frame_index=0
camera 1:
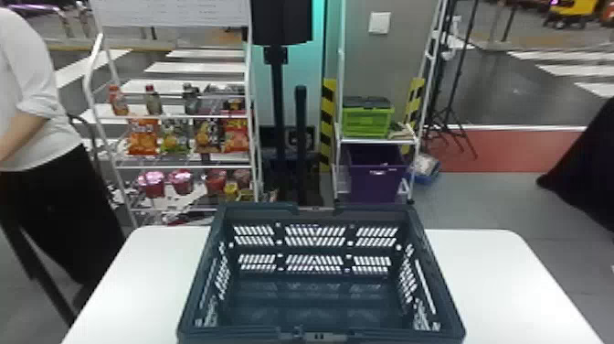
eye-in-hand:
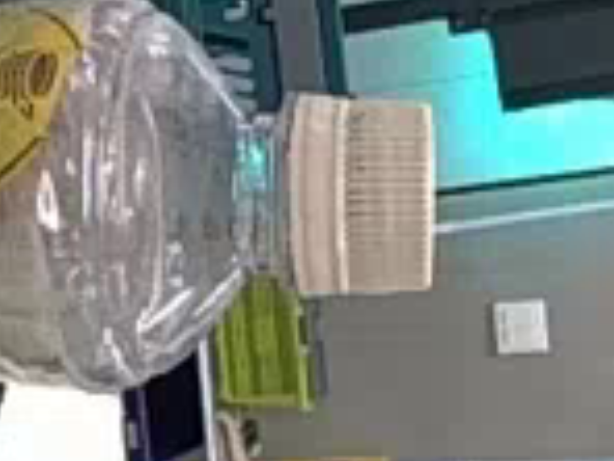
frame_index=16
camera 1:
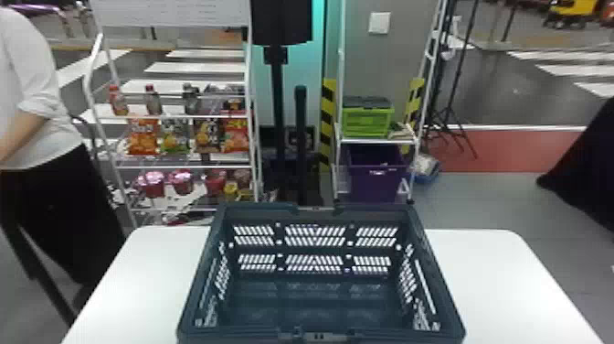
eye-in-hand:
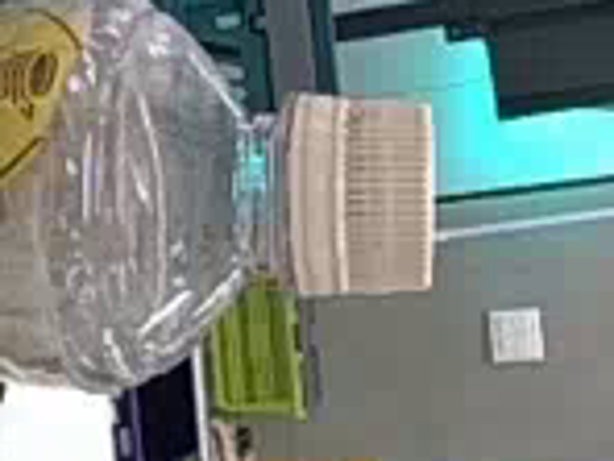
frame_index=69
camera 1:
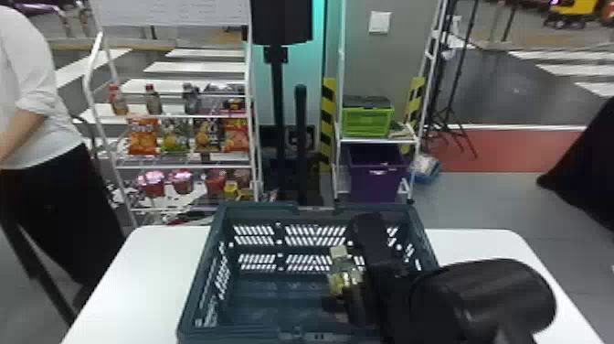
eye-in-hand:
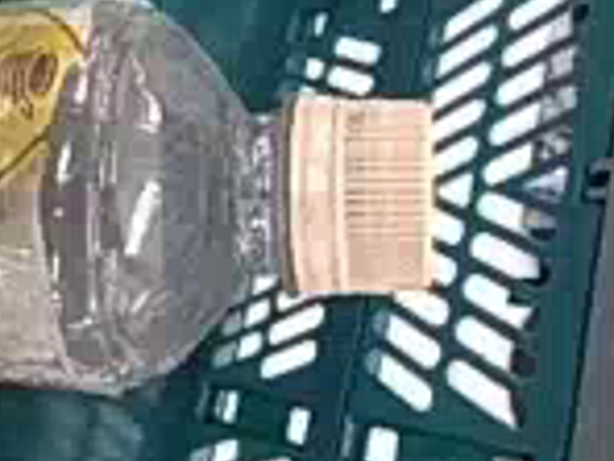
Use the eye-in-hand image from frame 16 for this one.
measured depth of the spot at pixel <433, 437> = 2.24 metres.
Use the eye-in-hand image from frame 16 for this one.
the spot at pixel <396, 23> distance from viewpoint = 1.51 metres.
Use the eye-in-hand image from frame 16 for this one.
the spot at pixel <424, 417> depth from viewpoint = 2.25 metres.
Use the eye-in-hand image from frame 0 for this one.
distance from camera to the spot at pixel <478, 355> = 2.23 metres.
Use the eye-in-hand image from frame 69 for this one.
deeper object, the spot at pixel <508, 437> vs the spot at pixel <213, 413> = The spot at pixel <213, 413>.
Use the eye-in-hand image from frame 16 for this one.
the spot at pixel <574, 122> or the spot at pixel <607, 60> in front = The spot at pixel <607, 60>.
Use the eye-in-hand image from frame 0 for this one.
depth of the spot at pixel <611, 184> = 2.19 metres.
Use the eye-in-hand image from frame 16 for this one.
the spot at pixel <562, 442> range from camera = 2.18 metres.
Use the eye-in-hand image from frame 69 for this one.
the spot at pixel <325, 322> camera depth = 0.34 metres.
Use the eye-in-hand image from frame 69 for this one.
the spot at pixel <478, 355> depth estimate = 0.27 metres.
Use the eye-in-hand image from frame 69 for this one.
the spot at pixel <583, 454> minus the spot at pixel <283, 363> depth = -0.12 metres.
